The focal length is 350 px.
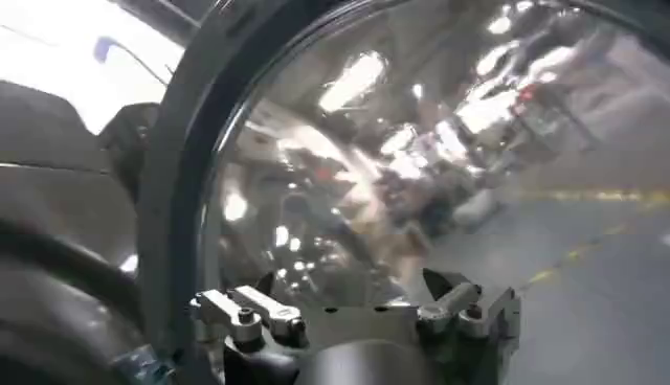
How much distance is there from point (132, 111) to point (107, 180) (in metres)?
0.224

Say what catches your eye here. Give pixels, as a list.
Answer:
- glass bowl (419,157)

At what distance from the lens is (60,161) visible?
37.8 cm

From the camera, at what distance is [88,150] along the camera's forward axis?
0.426 meters

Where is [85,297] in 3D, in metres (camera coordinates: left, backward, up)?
(0.212, -0.290, -0.085)

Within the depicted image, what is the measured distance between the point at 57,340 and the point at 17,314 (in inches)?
1.30

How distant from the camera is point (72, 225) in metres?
0.339

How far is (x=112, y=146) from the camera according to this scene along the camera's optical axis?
55.9 centimetres

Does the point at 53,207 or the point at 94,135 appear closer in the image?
the point at 53,207

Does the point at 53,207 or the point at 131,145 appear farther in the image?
the point at 131,145

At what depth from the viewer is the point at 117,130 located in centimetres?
57.4

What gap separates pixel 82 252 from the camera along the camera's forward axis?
32.3 centimetres

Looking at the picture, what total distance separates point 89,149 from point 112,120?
179 millimetres

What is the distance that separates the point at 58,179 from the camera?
361 millimetres

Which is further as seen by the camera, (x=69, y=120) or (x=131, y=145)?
(x=131, y=145)

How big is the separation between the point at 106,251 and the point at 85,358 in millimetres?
109

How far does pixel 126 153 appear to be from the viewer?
1.839ft

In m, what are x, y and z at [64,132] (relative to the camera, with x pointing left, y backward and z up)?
(0.327, -0.412, 0.078)
